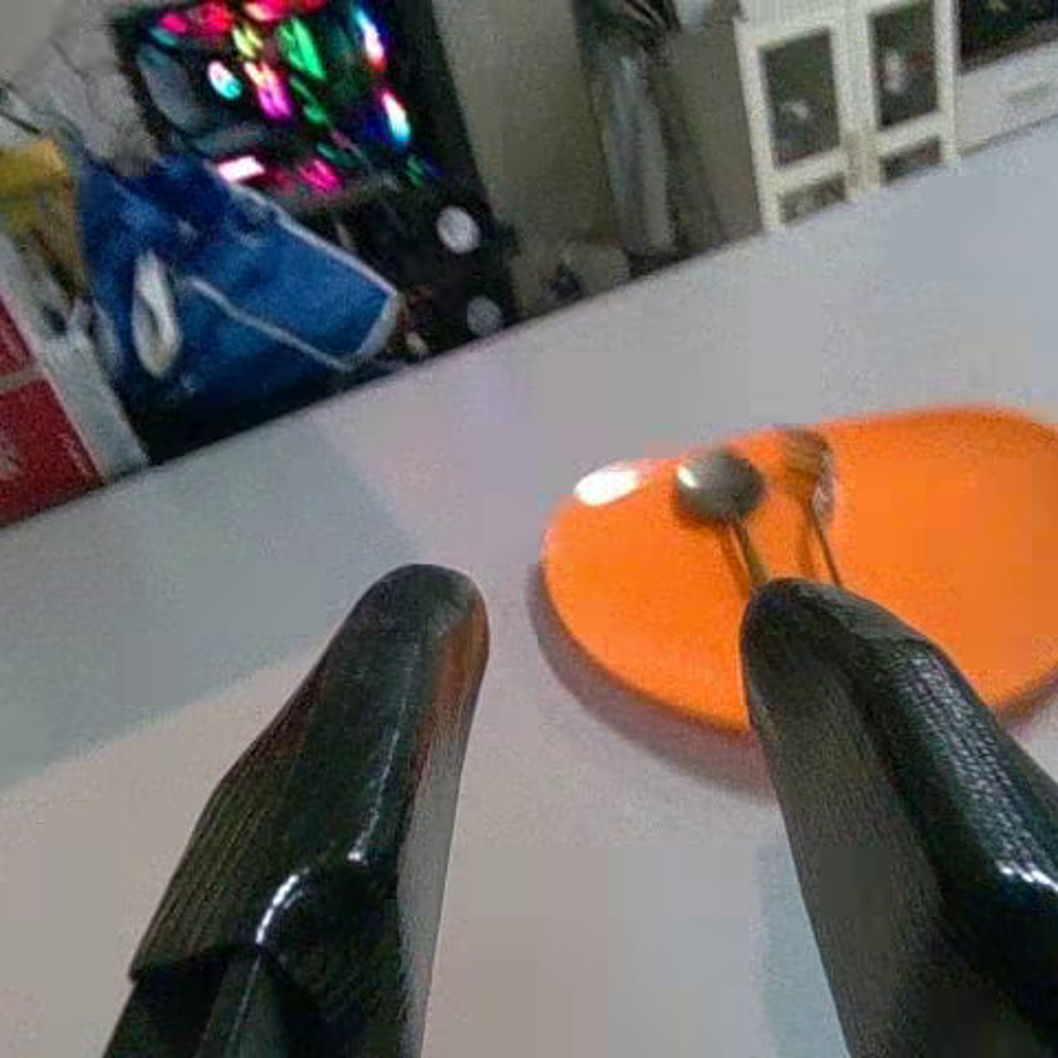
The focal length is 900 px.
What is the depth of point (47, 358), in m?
0.741
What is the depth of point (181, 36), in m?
1.133
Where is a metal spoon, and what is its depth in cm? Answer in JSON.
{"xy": [721, 486], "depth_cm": 41.9}
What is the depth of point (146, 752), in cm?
38.8
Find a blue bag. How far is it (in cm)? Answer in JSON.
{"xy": [232, 307], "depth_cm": 82.8}
